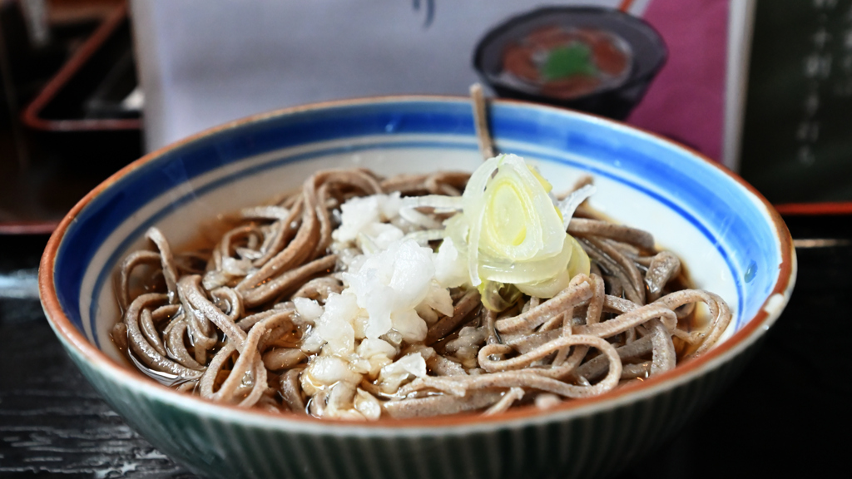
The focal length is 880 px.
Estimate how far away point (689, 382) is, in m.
0.207
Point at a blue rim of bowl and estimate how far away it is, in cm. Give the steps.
Pixel: (417, 422)
Edges: (43, 305), (780, 310)
Apparent size = √((780 - 43)² + (310 - 305)²) = 737 px
True size ≈ 17.5 cm
Distance from the camera = focal length · true size / apparent size = 880 · 17.5 / 737 = 20.9 cm
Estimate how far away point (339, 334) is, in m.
0.262
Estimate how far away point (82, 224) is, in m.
0.272
